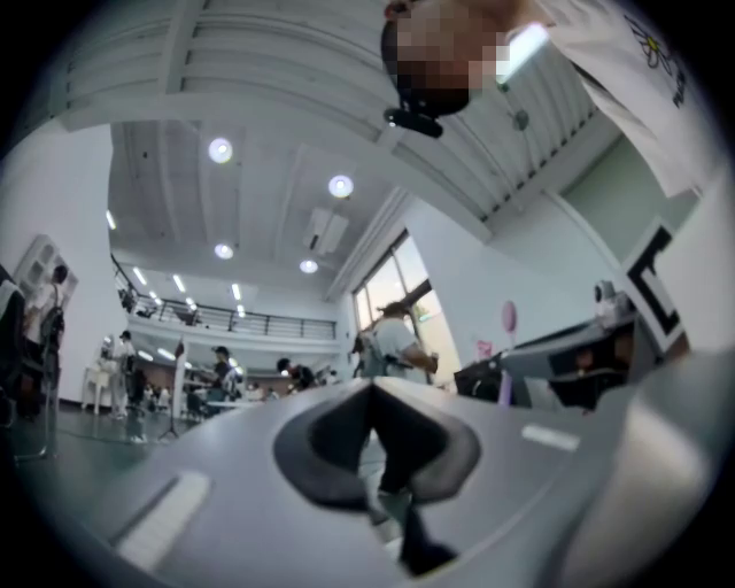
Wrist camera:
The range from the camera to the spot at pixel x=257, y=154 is 3.3 metres.
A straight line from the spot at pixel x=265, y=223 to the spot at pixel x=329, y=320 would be 4.3 metres long.
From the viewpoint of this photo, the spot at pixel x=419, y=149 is 1.3 metres away.
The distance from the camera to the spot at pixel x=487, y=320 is 2.1 metres.
